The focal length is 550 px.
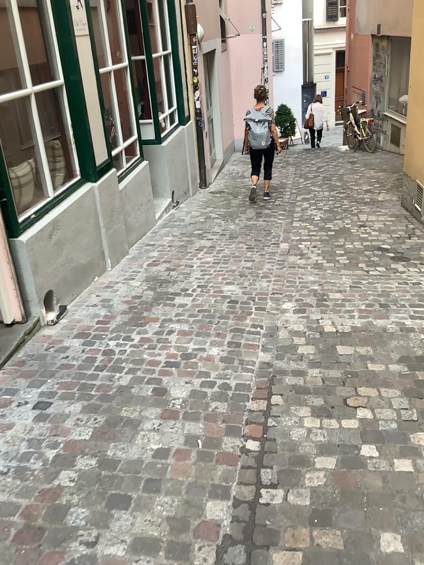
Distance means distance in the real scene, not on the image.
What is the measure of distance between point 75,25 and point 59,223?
1.64 m

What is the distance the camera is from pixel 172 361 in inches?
127

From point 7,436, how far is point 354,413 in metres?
1.60

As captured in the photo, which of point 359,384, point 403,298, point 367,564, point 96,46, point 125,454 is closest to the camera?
point 367,564

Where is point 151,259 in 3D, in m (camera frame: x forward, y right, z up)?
(4.98, -0.55, 0.21)

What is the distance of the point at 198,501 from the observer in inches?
84.0

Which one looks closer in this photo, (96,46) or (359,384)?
(359,384)

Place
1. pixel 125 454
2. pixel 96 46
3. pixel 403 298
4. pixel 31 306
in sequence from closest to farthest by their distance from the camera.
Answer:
pixel 125 454 → pixel 31 306 → pixel 403 298 → pixel 96 46

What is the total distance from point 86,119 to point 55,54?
1.89 ft

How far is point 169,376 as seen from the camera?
305 centimetres

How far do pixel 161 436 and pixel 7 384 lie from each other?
97 cm

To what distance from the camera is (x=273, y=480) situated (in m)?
2.23

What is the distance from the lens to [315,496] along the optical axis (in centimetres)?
214

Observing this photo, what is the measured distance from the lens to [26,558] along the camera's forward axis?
1.88m

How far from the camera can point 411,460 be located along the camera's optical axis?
2306mm

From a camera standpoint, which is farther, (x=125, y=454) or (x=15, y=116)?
(x=15, y=116)

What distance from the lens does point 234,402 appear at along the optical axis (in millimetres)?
2797

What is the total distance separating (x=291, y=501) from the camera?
2.12 m

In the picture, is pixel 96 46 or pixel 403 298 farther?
pixel 96 46

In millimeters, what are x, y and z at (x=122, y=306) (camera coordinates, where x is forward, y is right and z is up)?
(4001, -644, -173)

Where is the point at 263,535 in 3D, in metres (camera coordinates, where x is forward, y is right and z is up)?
(1.97, 0.18, -0.88)

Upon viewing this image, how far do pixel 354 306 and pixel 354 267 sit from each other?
872mm

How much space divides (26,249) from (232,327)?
55.3 inches
